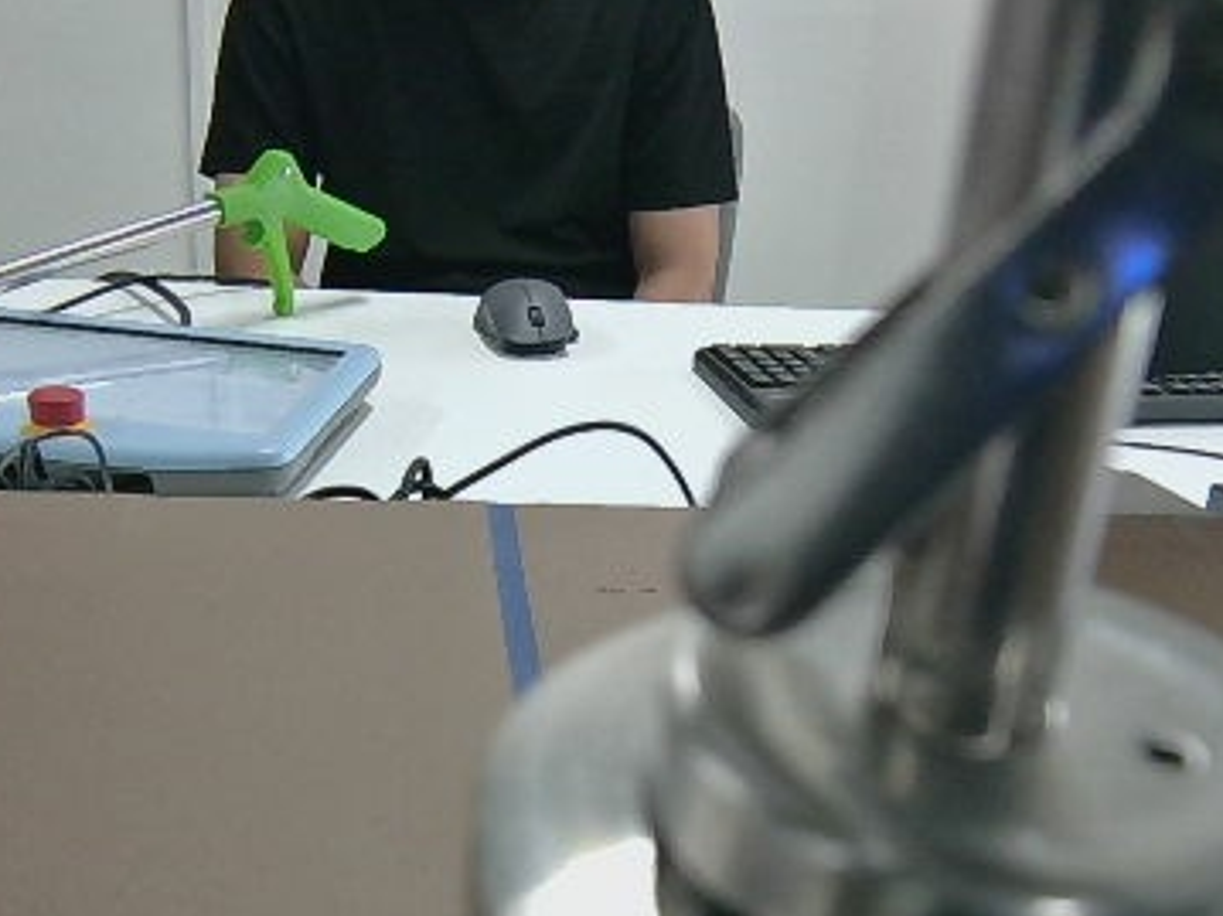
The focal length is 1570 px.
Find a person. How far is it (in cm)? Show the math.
Pixel: (468, 39)
Opposite edges: (224, 38), (721, 57)
Apparent span = sqrt((721 - 224)**2 + (57 - 38)**2) = 497 px
Physical span ~ 45.7 cm
Distance from the camera = focal length * physical span / apparent span = 1570 * 45.7 / 497 = 144.4 cm
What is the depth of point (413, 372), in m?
1.074
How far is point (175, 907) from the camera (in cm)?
37.6
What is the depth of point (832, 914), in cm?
12.4
